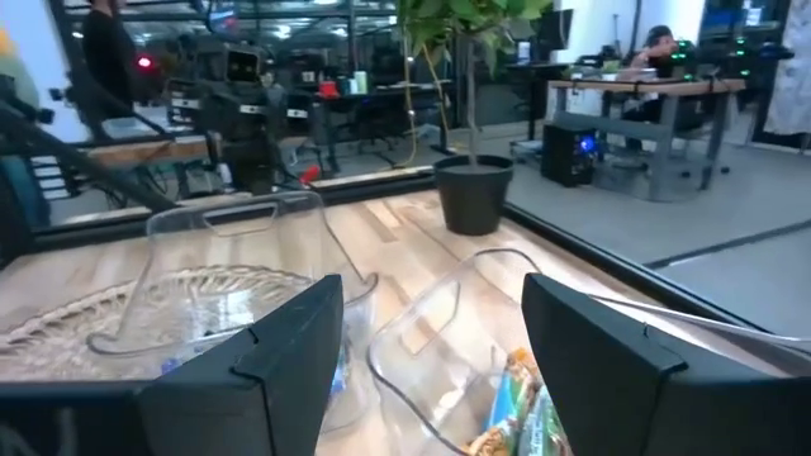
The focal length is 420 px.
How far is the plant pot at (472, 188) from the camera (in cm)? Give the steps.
Real span ≈ 9.2 cm
Edge pixels: (440, 195), (504, 195)
Span in pixels = 504 − 440 = 64 px
Distance = focal length × real span ÷ span in pixels = 420 × 9.2 ÷ 64 = 60.4 cm
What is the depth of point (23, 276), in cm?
55.7
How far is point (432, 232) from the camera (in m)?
0.63
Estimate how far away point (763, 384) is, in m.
0.04
